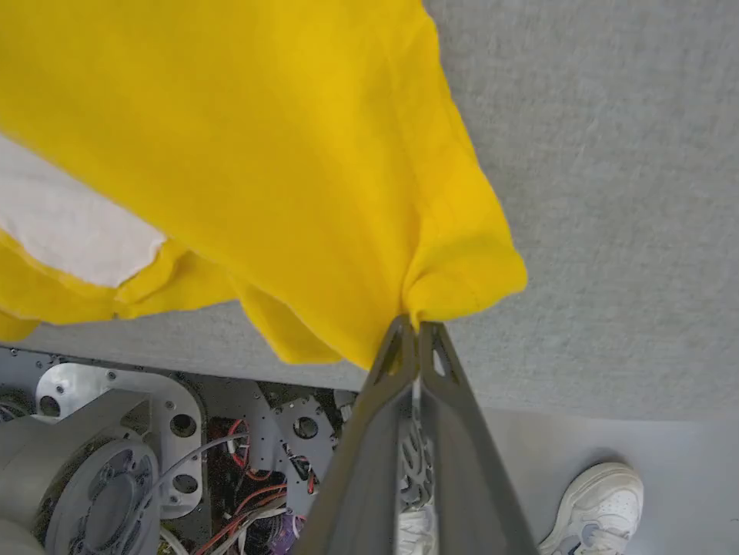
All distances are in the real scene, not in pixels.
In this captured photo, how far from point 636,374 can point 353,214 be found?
0.449 feet

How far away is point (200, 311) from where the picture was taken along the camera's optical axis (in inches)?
6.62

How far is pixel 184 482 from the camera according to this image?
1.040 ft

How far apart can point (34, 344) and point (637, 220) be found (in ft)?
0.870

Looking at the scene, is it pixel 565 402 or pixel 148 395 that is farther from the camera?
pixel 148 395

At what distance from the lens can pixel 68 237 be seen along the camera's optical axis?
5.92 inches

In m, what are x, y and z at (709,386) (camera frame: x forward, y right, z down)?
(0.151, 0.152, 0.049)

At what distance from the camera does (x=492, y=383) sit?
0.523ft

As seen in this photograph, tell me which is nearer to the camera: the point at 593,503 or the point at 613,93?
the point at 613,93

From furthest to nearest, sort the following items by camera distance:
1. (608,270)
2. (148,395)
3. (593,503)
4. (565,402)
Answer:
(593,503)
(148,395)
(565,402)
(608,270)

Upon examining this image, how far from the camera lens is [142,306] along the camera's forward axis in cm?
15.7

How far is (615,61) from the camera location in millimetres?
113

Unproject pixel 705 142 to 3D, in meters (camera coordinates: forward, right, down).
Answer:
(0.118, 0.118, -0.048)

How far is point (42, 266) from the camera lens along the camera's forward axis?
15.6cm

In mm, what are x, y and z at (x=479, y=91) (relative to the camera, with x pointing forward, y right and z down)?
(120, 35, -61)

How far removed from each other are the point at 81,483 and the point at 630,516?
62.1 cm

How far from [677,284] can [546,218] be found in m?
0.061

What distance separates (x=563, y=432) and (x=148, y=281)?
54.7 cm

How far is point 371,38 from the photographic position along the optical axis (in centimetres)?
11.1

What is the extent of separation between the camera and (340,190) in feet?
0.411

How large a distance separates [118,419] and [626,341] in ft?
1.022

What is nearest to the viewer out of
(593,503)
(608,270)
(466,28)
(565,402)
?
(466,28)

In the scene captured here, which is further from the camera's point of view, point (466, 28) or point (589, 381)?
point (589, 381)
